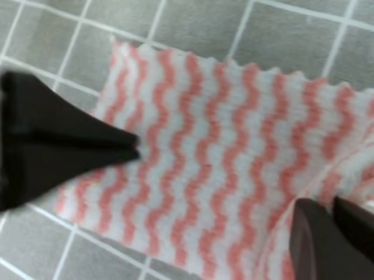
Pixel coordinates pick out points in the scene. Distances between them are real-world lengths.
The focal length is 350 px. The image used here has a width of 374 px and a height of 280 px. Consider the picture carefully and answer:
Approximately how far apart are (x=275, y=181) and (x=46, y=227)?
0.466ft

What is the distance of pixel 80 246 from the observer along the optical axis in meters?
0.210

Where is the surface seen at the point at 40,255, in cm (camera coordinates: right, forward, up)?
(-8.6, 22.1, -6.5)

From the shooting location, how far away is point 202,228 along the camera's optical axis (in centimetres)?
18.6

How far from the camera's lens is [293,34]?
0.182 meters

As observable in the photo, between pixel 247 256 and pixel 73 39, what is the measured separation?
0.166 metres

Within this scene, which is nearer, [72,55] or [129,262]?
[129,262]

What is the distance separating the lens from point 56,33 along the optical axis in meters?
0.230

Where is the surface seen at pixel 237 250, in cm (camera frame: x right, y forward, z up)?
(2.9, 17.9, -5.0)

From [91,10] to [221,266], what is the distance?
169mm

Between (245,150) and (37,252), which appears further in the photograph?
(37,252)

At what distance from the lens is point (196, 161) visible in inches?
7.50

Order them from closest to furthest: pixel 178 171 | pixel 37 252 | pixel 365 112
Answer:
1. pixel 365 112
2. pixel 178 171
3. pixel 37 252

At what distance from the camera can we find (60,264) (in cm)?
21.4

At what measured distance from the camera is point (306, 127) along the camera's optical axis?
0.578ft

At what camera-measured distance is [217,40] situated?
0.194 m

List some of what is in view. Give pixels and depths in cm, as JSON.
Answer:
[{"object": "towel", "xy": [222, 146], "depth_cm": 18.7}]

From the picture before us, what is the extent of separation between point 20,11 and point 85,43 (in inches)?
2.23
